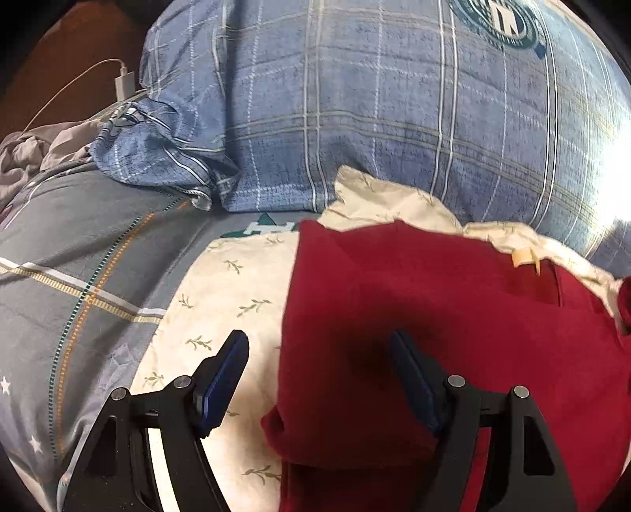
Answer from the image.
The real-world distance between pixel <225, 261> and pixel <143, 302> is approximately 4 inches.
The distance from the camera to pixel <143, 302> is 8 inches.
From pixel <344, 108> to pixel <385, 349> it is 9 inches.
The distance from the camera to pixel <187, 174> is 9 inches.
